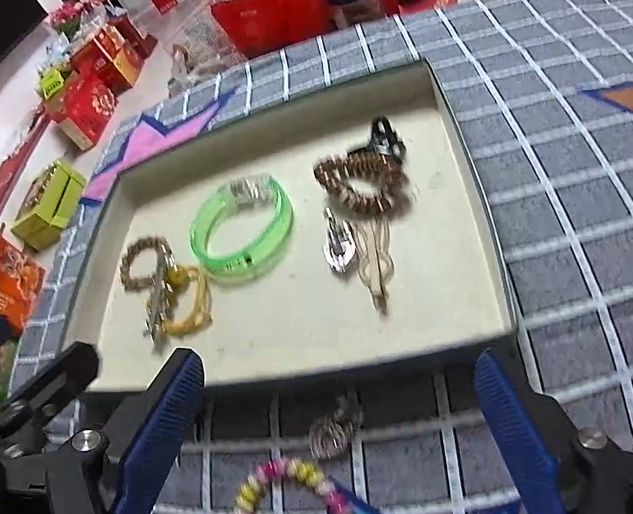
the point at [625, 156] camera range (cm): 20.1
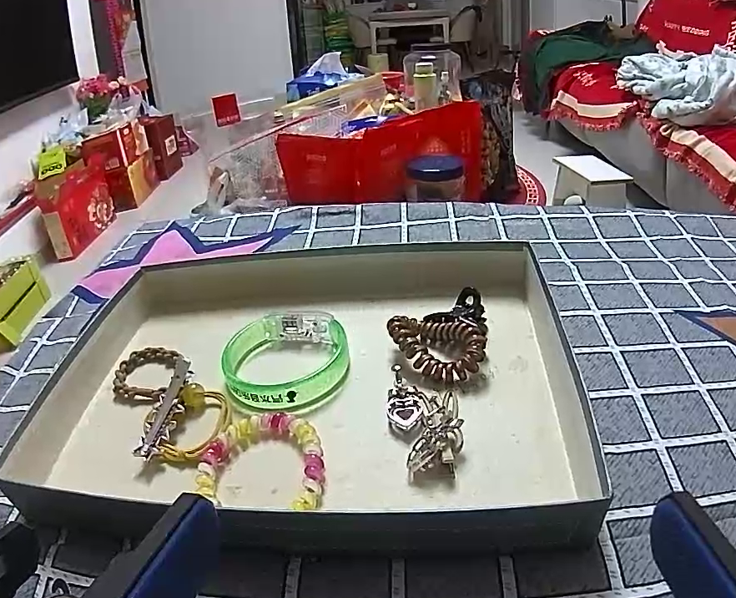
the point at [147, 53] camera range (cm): 425.2
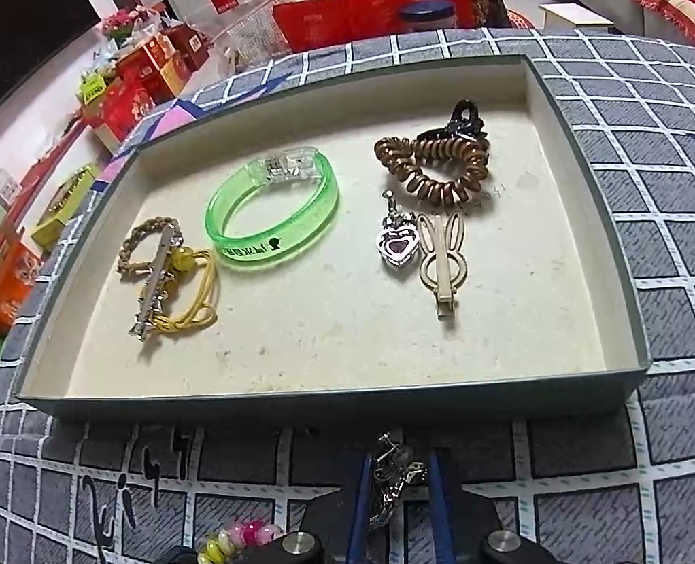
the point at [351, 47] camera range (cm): 36.3
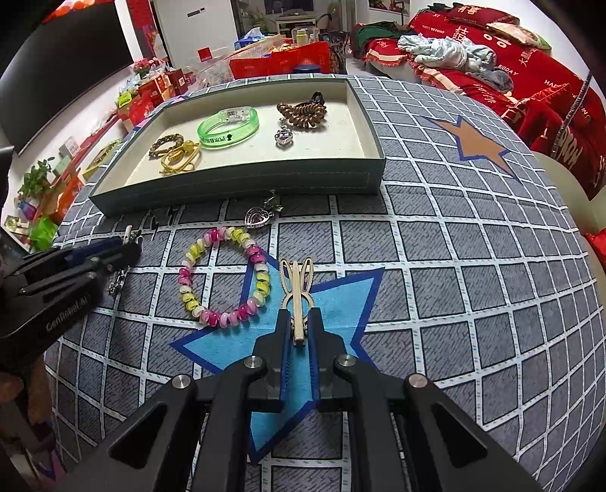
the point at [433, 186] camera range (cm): 17.6
